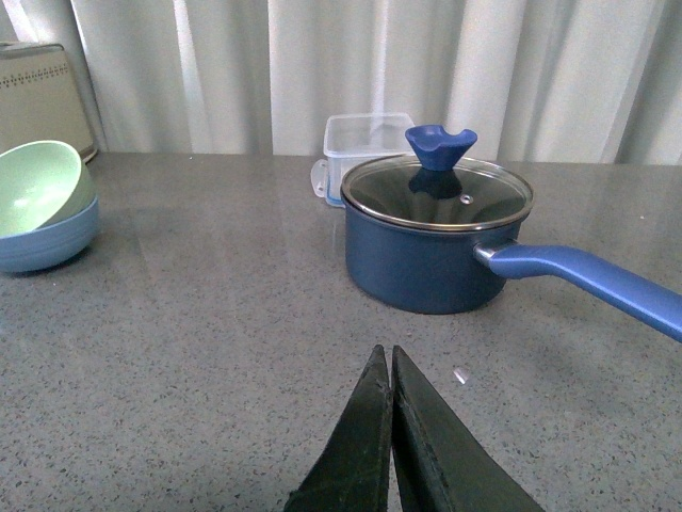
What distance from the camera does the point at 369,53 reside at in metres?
0.668

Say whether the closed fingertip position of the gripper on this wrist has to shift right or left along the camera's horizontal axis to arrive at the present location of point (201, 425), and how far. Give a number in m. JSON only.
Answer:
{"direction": "left", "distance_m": 0.098}

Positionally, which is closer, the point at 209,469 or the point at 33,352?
the point at 209,469

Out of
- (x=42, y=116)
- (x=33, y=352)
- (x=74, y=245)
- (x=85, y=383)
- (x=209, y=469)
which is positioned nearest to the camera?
(x=209, y=469)

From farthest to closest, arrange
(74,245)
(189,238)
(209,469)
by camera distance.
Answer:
(189,238) > (74,245) > (209,469)

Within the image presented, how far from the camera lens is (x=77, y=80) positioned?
0.712 m

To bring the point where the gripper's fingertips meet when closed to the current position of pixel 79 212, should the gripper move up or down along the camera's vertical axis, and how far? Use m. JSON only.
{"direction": "up", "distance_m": 0.071}

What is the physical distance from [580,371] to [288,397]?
21.5 cm

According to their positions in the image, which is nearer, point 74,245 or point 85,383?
point 85,383

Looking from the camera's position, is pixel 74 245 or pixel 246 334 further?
pixel 74 245

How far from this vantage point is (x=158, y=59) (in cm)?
70.6

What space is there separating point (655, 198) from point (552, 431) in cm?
49.0

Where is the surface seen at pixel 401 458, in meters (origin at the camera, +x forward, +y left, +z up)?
(0.081, -0.011, -0.038)

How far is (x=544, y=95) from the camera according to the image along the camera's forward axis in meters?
0.691

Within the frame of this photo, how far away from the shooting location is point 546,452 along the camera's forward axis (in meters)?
0.255

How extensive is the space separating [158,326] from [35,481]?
13.6 centimetres

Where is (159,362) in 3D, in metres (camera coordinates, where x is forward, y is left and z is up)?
(0.321, 0.139, -0.077)

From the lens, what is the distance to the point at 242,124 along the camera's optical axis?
0.746 m

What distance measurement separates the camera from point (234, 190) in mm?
618

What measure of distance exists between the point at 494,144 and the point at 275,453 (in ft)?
2.063

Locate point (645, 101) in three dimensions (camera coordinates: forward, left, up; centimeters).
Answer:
(69.6, -50.3, 26.4)

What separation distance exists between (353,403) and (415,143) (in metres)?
0.324

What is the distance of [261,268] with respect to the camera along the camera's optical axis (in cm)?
43.5

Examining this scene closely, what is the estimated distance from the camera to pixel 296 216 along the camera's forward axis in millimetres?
542

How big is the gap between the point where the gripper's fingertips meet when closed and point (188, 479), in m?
0.200

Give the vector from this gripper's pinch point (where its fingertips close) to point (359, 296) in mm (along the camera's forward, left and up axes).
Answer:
(292, -9, -10)

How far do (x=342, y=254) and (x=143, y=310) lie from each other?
202 millimetres
